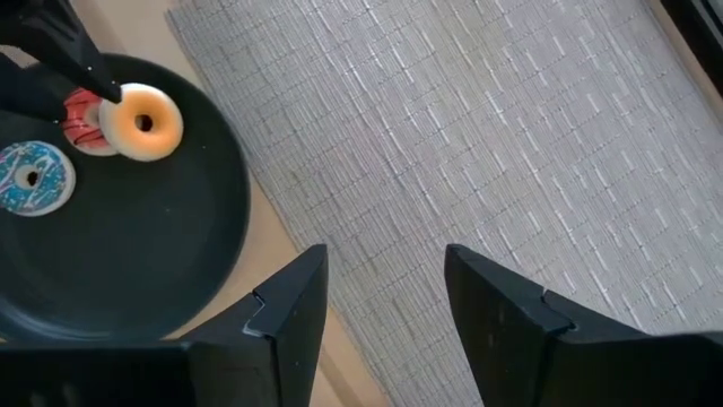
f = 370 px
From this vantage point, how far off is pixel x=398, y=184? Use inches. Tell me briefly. In this image, the depth of pixel x=398, y=184 is roughly 11.1 in.
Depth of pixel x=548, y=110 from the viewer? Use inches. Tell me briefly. From where the picture was taken, pixel x=548, y=110 is about 11.8 in away.
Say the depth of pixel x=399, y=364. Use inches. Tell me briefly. The camera is separated from pixel x=399, y=364 by 10.8 in.
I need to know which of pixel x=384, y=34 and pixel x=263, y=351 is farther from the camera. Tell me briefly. Between pixel x=384, y=34 and pixel x=263, y=351, the object deeper in the scene is pixel x=384, y=34.
